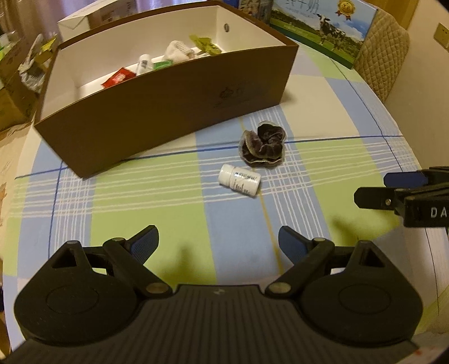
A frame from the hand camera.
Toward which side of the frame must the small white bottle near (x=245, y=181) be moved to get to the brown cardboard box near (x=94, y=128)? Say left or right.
left
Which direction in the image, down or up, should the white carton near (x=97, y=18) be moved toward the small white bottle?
down
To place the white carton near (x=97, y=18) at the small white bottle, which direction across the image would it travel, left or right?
right
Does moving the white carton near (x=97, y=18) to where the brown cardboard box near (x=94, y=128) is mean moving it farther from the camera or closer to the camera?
closer
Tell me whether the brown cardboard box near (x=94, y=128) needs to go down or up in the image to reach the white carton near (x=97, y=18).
up
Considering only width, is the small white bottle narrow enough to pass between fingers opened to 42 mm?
yes
